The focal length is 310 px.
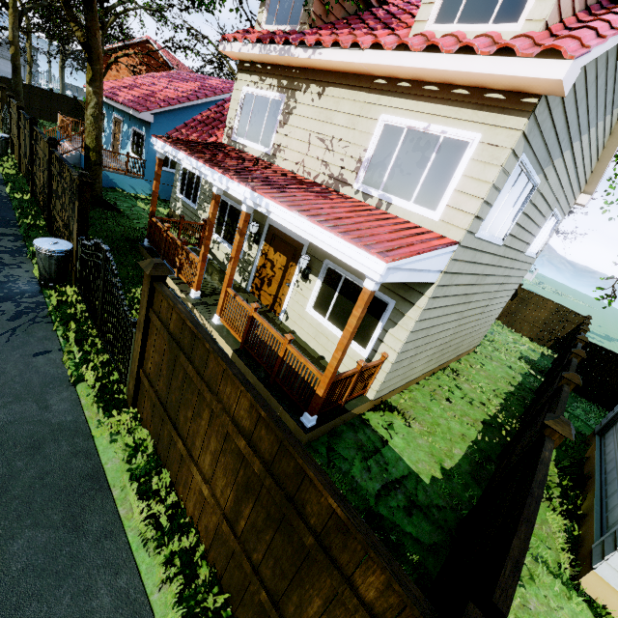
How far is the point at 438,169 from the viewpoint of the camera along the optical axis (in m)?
5.33

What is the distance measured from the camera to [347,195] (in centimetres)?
653

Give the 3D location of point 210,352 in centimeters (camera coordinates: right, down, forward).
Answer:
(-101, 45, 315)

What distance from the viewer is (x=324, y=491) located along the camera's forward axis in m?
2.13

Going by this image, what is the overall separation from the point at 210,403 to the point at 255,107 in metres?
8.45

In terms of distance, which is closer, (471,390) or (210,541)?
(210,541)

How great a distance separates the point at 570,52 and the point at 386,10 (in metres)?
5.53

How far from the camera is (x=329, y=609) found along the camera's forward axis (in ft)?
7.29

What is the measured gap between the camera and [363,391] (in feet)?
20.9

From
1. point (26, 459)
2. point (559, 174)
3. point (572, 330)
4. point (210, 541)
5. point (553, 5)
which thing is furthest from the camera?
point (572, 330)

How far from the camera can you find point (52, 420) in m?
4.33

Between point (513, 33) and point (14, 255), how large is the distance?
10.9m

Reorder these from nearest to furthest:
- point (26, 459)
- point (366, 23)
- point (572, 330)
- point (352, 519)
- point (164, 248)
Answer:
point (352, 519)
point (26, 459)
point (366, 23)
point (164, 248)
point (572, 330)

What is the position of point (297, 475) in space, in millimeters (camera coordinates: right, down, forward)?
(-85, 1272, 2359)

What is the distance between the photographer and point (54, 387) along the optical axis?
4789 millimetres

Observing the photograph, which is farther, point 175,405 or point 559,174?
point 559,174

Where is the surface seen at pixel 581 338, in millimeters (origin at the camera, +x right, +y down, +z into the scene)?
(8683, 937, 9836)

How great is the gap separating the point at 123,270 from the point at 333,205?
20.1 feet

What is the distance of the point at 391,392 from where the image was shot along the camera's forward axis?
7.32 m

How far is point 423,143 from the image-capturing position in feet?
18.0

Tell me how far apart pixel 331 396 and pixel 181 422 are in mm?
2608

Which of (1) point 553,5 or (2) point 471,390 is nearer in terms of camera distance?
(1) point 553,5

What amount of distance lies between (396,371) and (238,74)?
9.22 meters
